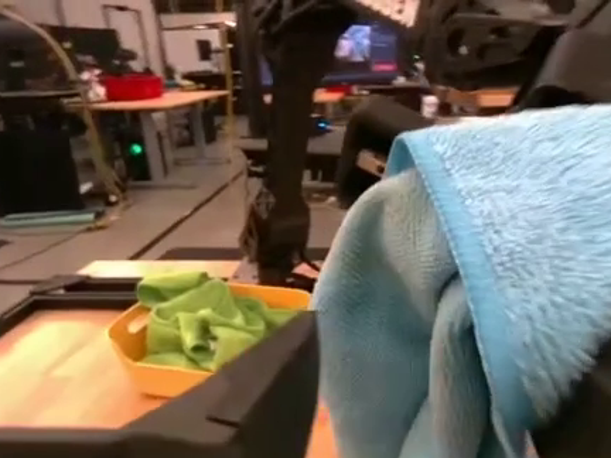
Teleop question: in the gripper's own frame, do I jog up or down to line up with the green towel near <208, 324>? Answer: The gripper should go down.
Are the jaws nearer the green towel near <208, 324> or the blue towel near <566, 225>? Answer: The answer is the blue towel.
